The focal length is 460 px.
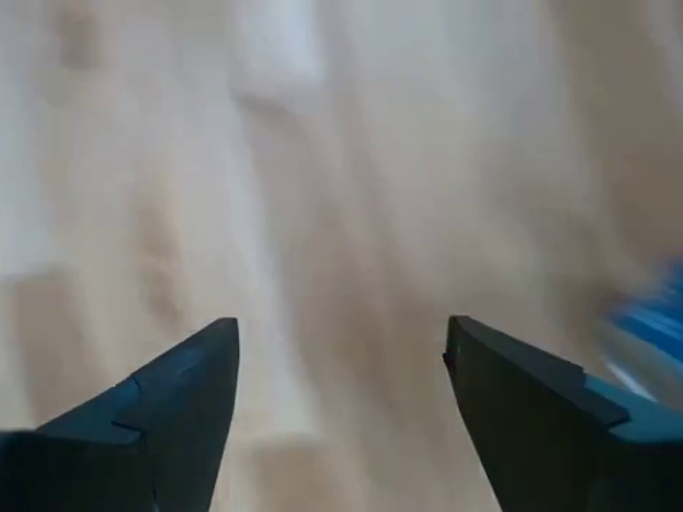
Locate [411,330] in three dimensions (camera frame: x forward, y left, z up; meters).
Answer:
(0.187, -0.028, -0.030)

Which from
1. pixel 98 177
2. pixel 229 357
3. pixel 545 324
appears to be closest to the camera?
pixel 229 357

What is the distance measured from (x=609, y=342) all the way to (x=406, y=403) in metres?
0.079

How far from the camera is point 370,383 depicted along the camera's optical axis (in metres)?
0.188

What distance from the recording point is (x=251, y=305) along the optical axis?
0.195 m

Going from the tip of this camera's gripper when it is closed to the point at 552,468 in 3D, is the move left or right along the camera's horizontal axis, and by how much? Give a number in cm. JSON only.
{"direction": "right", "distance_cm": 2.9}

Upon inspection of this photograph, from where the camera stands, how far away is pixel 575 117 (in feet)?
0.602

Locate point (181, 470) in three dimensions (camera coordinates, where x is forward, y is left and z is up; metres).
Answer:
(0.068, 0.024, -0.032)

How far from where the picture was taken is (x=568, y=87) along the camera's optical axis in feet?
0.604

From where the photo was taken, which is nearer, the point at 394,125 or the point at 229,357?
the point at 229,357

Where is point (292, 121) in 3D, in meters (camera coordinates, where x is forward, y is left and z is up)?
(0.196, 0.021, 0.057)

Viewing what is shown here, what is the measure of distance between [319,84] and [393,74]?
3.1 cm

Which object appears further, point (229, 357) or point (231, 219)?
point (231, 219)

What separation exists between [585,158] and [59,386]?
245 mm

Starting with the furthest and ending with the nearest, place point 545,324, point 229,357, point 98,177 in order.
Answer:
point 98,177 → point 545,324 → point 229,357

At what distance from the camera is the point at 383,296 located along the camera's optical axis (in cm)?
18.9

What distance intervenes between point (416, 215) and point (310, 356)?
0.236ft

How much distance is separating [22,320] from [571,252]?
242 millimetres

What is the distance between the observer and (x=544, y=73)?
18.5 cm

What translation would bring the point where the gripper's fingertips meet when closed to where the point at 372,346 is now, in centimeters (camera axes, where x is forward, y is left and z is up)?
(7.9, -1.0, -1.7)

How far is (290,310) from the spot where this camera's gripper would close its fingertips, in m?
0.087

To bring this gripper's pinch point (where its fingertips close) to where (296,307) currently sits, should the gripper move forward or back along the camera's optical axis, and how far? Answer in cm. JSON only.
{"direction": "forward", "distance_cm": 8.3}

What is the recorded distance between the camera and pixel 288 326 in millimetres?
193

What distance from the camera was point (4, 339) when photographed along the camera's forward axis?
0.207 m

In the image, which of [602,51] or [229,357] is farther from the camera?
[602,51]

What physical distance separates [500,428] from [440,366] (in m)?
0.102

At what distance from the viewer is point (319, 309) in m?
0.192
